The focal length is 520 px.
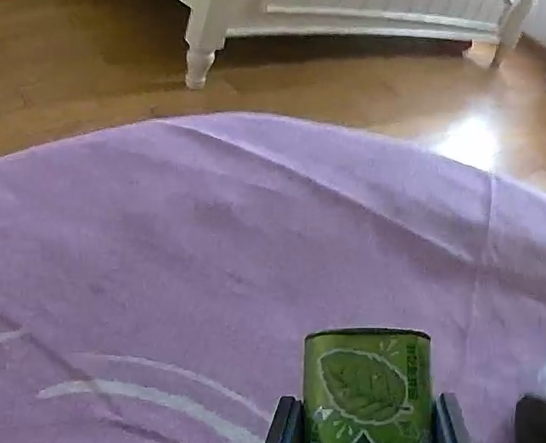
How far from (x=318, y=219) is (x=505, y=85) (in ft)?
8.20

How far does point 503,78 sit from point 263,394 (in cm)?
267.4

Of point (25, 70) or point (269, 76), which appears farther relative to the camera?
point (269, 76)

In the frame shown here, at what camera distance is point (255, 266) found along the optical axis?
18.8cm

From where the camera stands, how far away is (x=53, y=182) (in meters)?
0.19

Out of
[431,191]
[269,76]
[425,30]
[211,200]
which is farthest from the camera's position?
[425,30]

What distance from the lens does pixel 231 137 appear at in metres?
0.24

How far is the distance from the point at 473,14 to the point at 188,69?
4.723 feet

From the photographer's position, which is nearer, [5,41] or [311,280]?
[311,280]

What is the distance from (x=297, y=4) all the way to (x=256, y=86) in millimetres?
293

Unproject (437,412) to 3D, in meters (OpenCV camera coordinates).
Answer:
(0.034, 0.040, 0.100)

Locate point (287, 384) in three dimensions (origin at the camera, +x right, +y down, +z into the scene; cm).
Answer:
(0.4, 5.0, 15.6)

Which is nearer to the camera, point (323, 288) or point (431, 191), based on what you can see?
point (323, 288)

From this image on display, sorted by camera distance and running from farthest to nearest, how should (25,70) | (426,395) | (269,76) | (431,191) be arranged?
(269,76) → (25,70) → (431,191) → (426,395)

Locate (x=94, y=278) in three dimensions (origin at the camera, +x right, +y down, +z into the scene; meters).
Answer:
(-0.060, 0.017, 0.166)

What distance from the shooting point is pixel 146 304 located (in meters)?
0.16

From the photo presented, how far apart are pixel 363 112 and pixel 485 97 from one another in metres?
0.80

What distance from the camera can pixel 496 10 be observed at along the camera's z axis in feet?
7.50

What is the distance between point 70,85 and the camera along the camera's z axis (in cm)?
139.1

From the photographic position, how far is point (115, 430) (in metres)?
0.13

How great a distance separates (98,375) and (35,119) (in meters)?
1.28

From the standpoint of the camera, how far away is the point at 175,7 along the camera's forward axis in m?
1.95

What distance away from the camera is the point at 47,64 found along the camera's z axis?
1.46 m
